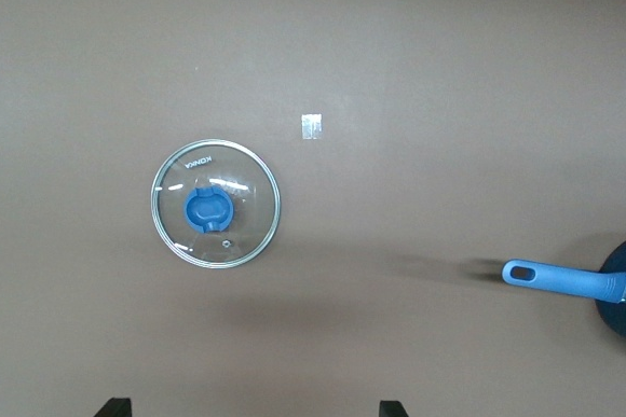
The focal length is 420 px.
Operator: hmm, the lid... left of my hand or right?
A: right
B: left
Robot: B
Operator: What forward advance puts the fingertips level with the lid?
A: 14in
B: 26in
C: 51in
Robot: A
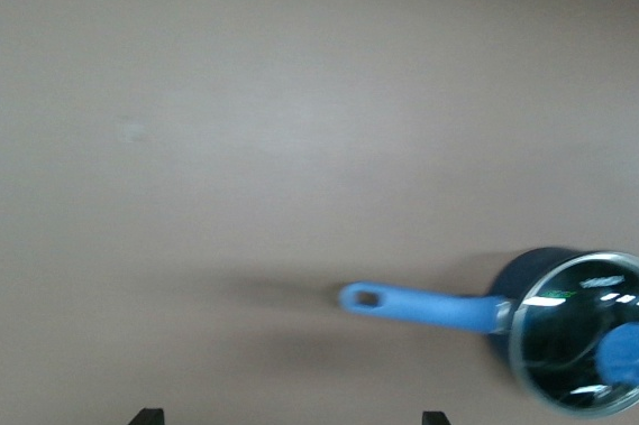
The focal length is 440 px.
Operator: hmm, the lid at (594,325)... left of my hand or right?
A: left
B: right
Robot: B
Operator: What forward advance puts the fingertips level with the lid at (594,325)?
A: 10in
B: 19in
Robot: A
